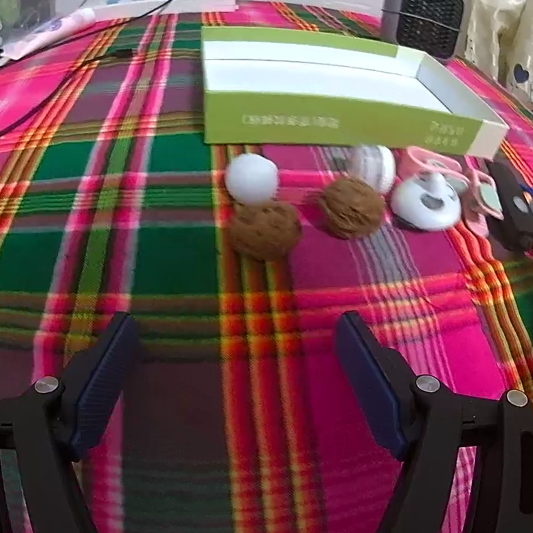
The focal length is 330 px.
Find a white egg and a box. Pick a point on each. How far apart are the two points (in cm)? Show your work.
White egg: pixel (252, 177), depth ≈ 15.2 cm
Box: pixel (300, 101), depth ≈ 17.5 cm
Gap across the image ≈ 5.6 cm
Depth gap = 17.5 - 15.2 = 2.3 cm
Distance = √(gap across the image² + depth gap²) = √(5.6² + 2.3²) = 6.1 cm
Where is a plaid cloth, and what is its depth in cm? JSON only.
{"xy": [237, 449], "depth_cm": 9.4}
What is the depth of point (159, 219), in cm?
15.8
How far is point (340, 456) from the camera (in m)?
0.091
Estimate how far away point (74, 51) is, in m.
0.315
